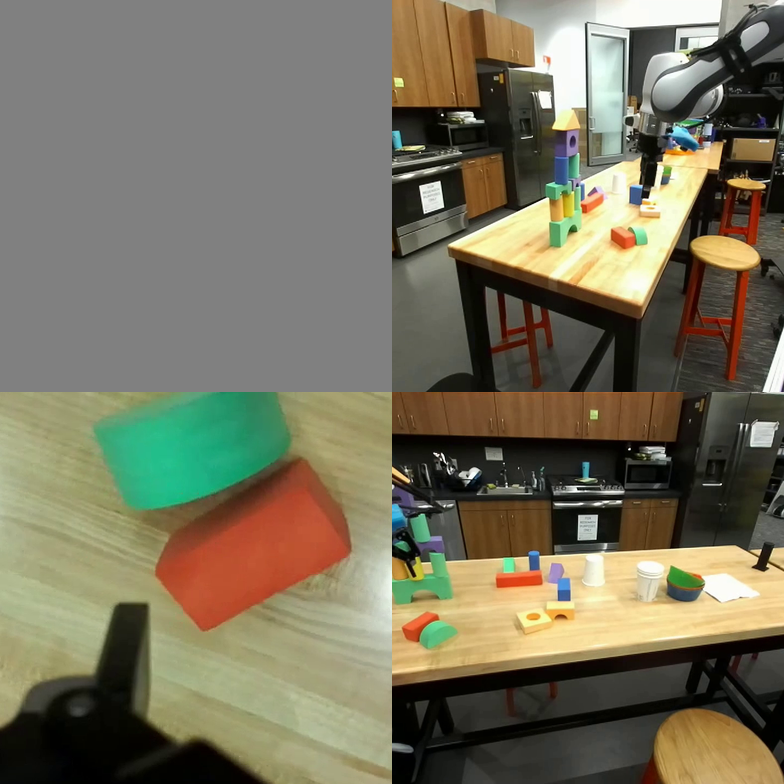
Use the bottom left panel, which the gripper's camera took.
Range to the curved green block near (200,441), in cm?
28.3cm.

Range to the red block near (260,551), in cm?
30.4cm.

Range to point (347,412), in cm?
30.9cm.

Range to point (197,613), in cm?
32.2cm.

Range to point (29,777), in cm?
11.1cm.

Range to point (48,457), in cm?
33.7cm.

